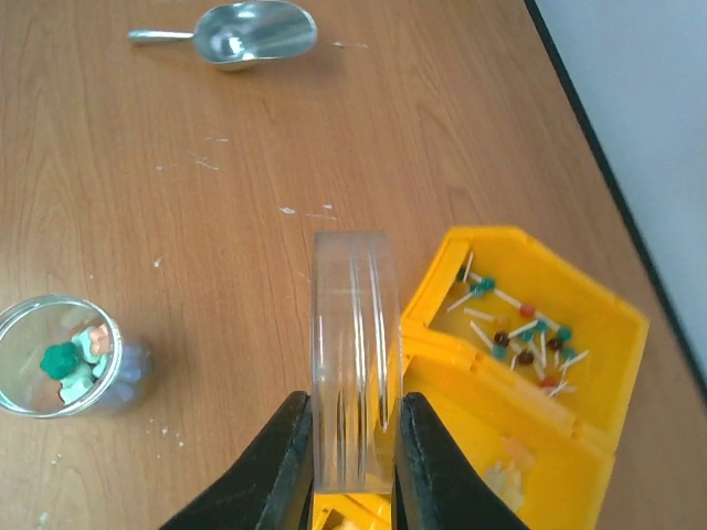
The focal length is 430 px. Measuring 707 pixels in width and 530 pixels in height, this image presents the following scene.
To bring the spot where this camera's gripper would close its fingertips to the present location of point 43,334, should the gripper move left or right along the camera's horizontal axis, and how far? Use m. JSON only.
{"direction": "left", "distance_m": 0.189}

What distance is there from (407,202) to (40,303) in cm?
31.6

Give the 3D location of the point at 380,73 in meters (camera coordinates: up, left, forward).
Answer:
(0.215, -0.030, 0.486)

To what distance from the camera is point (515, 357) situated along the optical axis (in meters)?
0.400

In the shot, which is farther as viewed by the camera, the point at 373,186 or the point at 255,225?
the point at 373,186

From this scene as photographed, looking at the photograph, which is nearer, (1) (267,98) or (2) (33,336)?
(2) (33,336)

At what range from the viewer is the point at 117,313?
0.341 metres

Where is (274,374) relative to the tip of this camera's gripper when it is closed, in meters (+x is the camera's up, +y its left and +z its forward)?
(-0.057, 0.066, 0.258)

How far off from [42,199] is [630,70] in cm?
62.3

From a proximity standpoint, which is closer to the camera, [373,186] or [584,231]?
[373,186]

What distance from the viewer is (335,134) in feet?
1.460

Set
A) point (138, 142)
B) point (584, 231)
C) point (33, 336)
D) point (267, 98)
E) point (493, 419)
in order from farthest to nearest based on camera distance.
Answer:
point (584, 231) → point (267, 98) → point (138, 142) → point (493, 419) → point (33, 336)

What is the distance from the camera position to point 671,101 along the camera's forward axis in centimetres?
46.1

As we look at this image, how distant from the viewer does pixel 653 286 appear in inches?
19.51

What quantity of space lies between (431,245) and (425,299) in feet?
0.265

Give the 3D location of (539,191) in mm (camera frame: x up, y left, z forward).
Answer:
(82, -208, 483)

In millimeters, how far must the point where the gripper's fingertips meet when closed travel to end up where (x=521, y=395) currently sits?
255

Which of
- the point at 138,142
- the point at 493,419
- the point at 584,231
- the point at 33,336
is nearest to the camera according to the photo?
the point at 33,336

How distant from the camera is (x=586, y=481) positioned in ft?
1.017

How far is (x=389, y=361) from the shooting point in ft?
0.274

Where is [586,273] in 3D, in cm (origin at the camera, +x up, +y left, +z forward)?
(-1.0, -24.8, 46.1)

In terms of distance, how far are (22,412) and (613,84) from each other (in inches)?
25.31

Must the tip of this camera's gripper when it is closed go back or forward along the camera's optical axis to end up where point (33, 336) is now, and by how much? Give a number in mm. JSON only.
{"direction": "forward", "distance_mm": 155}

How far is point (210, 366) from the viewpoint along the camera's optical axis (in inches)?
13.58

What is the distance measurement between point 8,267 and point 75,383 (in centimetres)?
13.0

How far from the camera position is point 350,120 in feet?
1.494

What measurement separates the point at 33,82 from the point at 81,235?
15.9 cm
